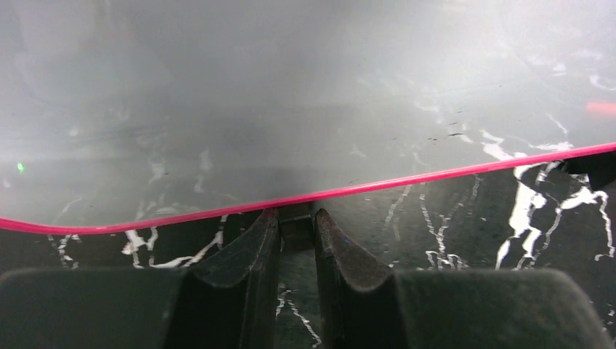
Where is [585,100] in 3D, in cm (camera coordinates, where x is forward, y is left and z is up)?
(15.0, -13.7, 3.7)

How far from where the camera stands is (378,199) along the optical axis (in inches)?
6.39

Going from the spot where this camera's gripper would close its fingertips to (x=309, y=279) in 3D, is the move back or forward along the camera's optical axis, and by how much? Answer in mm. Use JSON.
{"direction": "forward", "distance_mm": 25}

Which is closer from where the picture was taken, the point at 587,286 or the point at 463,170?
the point at 463,170

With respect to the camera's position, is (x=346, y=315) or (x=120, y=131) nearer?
(x=346, y=315)

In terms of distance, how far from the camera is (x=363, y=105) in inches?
5.79

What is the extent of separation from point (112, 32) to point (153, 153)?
54mm

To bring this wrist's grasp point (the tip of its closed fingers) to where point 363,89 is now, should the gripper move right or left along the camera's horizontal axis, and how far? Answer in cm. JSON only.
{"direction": "right", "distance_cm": 3.1}

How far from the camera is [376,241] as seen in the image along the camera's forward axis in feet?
0.556

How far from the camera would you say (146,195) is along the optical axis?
154 mm

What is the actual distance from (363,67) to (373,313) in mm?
119

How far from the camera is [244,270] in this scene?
3.05 inches

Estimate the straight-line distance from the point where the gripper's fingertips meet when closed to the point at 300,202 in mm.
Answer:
12

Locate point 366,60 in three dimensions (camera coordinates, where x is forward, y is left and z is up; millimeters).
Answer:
(140, -29, 52)

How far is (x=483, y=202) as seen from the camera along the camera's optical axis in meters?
0.166

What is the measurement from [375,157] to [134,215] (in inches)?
4.90

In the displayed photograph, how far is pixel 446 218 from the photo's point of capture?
0.168 metres

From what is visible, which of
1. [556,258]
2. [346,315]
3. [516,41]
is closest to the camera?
[346,315]

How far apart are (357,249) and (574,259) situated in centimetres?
16.8

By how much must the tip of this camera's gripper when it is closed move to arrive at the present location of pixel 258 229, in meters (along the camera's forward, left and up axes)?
(-0.036, 0.014, -0.001)

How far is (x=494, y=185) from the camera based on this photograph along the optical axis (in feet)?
0.537

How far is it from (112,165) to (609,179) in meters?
0.255

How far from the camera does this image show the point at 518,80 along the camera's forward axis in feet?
0.483

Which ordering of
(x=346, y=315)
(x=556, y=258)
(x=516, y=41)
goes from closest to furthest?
1. (x=346, y=315)
2. (x=516, y=41)
3. (x=556, y=258)

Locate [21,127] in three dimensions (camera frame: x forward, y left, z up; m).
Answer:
(0.142, 0.128, 0.023)

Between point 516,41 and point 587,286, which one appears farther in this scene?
point 587,286

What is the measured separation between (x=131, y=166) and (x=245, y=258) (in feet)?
0.311
